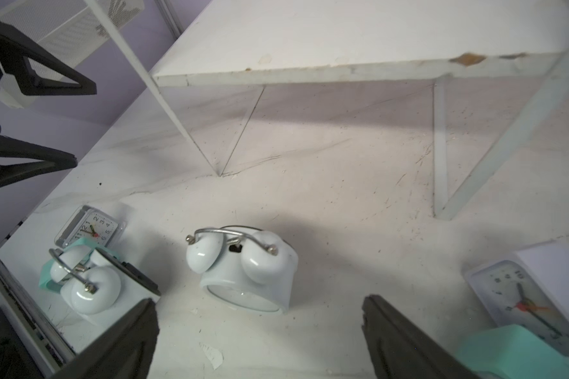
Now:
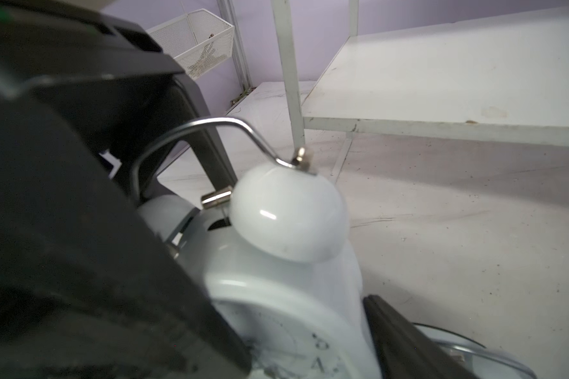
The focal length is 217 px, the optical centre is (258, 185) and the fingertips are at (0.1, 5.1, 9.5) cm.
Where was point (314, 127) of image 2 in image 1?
[165, 85]
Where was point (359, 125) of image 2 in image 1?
[188, 80]
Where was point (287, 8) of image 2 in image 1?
out of view
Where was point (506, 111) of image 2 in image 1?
[272, 57]
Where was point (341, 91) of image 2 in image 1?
[187, 48]
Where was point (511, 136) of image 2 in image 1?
[273, 78]
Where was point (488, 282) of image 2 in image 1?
[332, 194]
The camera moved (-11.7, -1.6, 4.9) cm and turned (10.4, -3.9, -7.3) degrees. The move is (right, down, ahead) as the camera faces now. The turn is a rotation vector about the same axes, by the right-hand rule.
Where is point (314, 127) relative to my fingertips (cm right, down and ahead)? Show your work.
Same point in image 1: (165, 85)
Lens distortion: small
With the camera's turn undone = (165, 85) rotated by (-10.4, 3.9, 7.3) degrees = (197, 122)
Shift in x = 197 − 314 = -117 px
Pixels from centre = 197 − 258 = -61 px
Depth = (focal length × move right − pixels from centre × move ahead) ÷ shift = (217 × (-11.7) − (-61) × 4.9) ÷ (-117) = (-2538.9 − (-298.9)) ÷ (-117) = -2240 ÷ (-117) = 19.1 cm
Right of the camera ≈ 5.0 cm
Down from the camera ≈ -4.7 cm
Offset = (right, down, depth) − fingertips = (5.0, -4.7, 19.1) − (0.1, 5.1, 9.5) = (4.9, -9.8, 9.6) cm
Is that point where the fingertips would close? no
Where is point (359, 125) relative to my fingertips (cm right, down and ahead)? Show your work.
Same point in image 1: (188, 80)
Lens distortion: small
With the camera's turn undone = (188, 80) rotated by (-10.4, 3.9, 7.3) degrees = (218, 120)
Shift in x = 218 − 359 = -141 px
Pixels from centre = 218 − 258 = -40 px
Depth = (focal length × move right − pixels from centre × move ahead) ÷ shift = (217 × (-11.7) − (-40) × 4.9) ÷ (-141) = (-2538.9 − (-196)) ÷ (-141) = -2342.9 ÷ (-141) = 16.6 cm
Right of the camera ≈ 7.7 cm
Down from the camera ≈ -4.3 cm
Offset = (right, down, depth) − fingertips = (7.7, -4.3, 16.6) − (0.1, 5.1, 9.5) = (7.6, -9.4, 7.1) cm
Is that point where the fingertips would close? no
